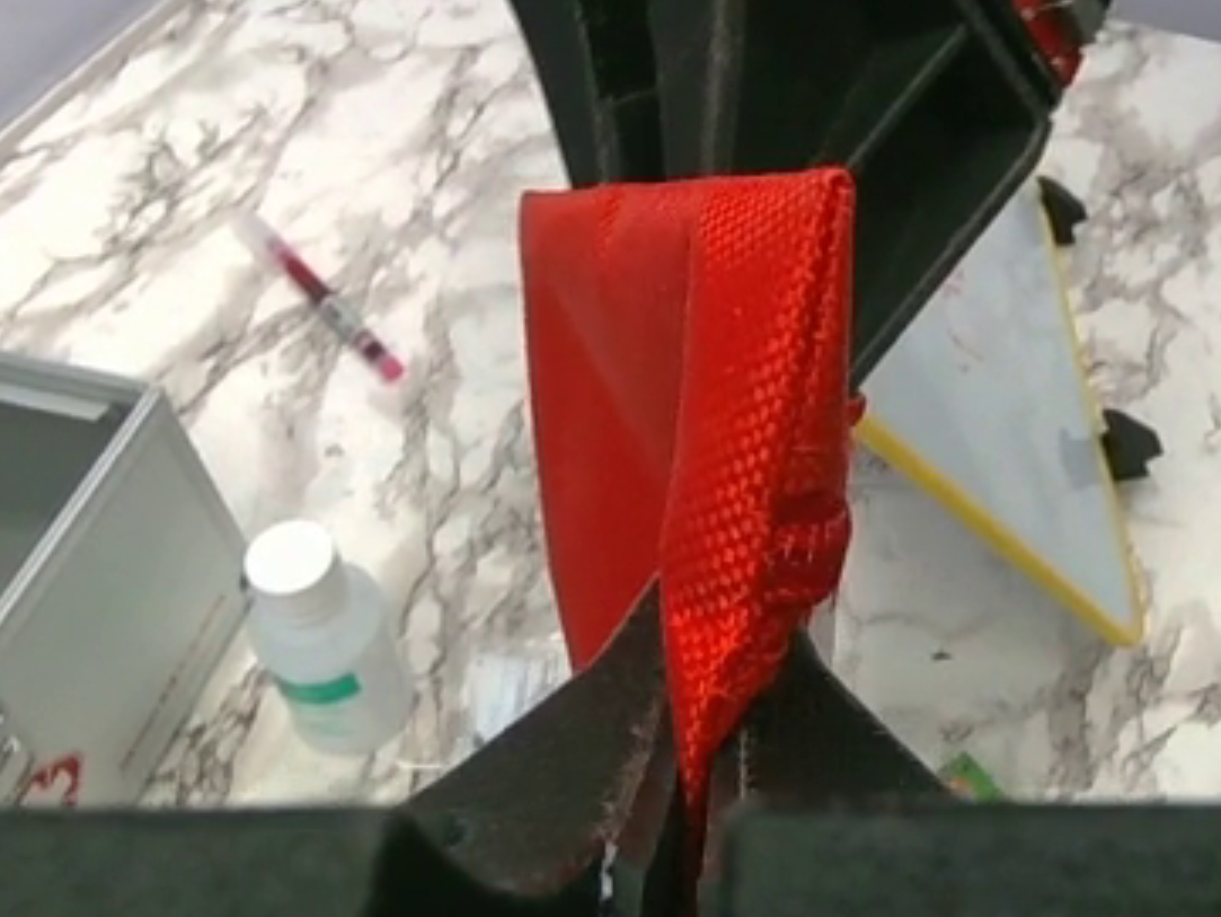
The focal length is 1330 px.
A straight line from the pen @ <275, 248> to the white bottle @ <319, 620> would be 29.2 centimeters long.
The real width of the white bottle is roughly 4.2 centimeters.
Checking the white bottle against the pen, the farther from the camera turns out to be the pen.
